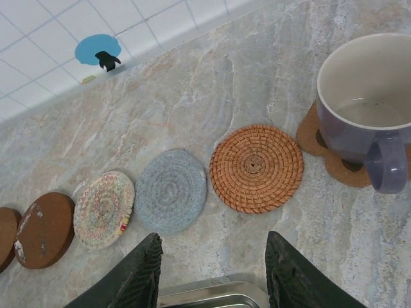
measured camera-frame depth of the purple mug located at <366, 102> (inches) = 10.3
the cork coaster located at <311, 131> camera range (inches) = 11.0
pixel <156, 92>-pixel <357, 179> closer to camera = pixel <357, 179>
